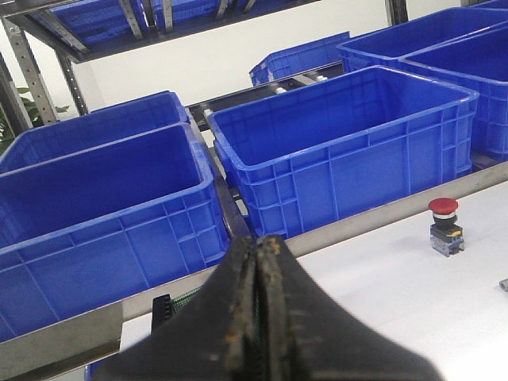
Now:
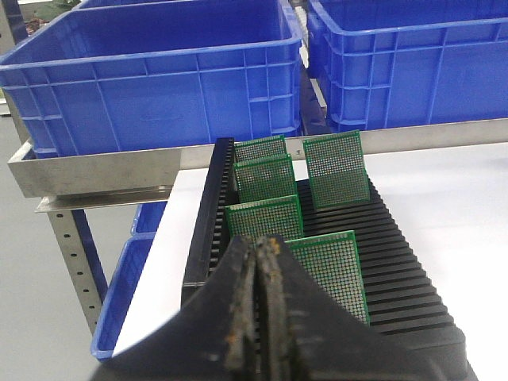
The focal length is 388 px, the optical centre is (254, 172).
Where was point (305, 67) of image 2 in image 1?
[224, 177]
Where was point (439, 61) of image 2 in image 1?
[330, 171]
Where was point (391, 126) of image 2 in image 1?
[308, 229]
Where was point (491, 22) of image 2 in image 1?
[361, 134]
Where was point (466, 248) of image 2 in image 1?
hidden
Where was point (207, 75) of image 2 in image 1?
[133, 230]
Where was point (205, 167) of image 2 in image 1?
[149, 312]
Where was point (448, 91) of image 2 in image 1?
[345, 190]
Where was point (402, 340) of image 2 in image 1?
out of view
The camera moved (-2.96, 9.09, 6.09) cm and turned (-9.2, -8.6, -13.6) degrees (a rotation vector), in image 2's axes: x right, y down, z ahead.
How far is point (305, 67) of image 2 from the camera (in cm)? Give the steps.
Match in image 1: (224, 177)
Lens distortion: small
Corrected for the turn = (224, 177) rotated by (9.2, 8.6, 13.6) degrees = (289, 114)
Parallax in y = 114 − 67 = 47 px
Pixels from centre = 114 − 172 = -58 px
Depth = (focal length × move down − pixels from centre × move ahead) / parallax = (388 × 9.09 − (-58) × 6.09) / 47 = (3526.92 − (-353.22)) / 47 = 3880.14 / 47 = 82.6 cm
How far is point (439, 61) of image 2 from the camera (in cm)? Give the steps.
Match in image 1: (330, 171)
Lens distortion: small
Corrected for the turn = (330, 171) rotated by (9.2, 8.6, 13.6) degrees = (399, 133)
Parallax in y = 133 − 61 = 72 px
Pixels from centre = 133 − 172 = -39 px
Depth = (focal length × move down − pixels from centre × move ahead) / parallax = (388 × 9.09 − (-39) × 6.09) / 72 = (3526.92 − (-237.51)) / 72 = 3764.43 / 72 = 52.3 cm
